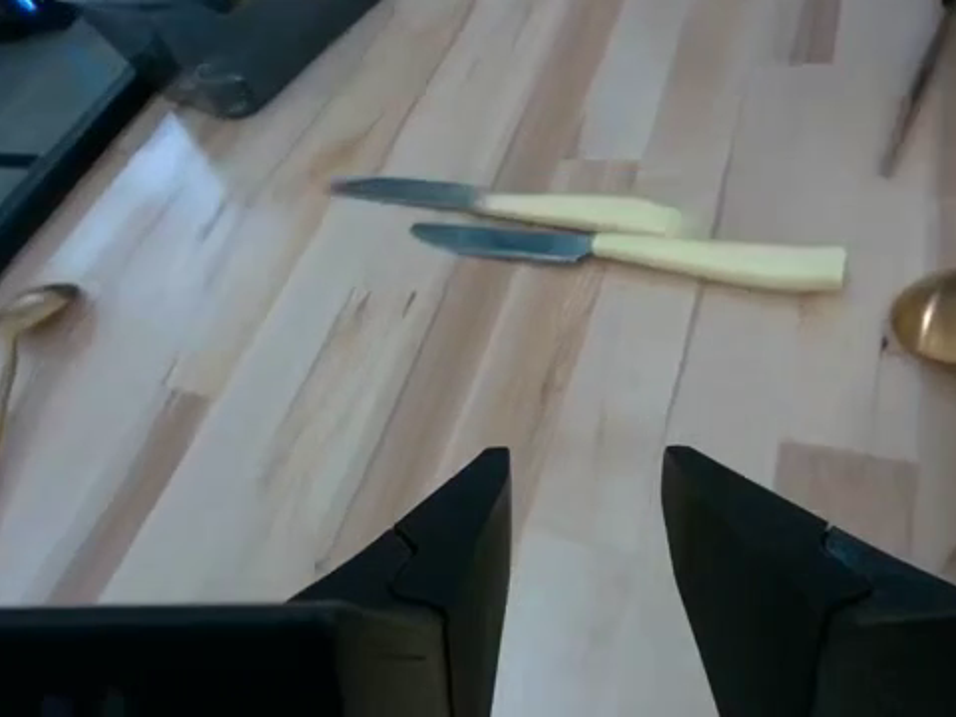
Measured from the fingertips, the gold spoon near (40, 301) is sixteen inches away.
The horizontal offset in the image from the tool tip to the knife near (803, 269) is four inches to the right.
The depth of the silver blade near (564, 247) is twelve inches.
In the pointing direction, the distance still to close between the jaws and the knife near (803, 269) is seven inches.
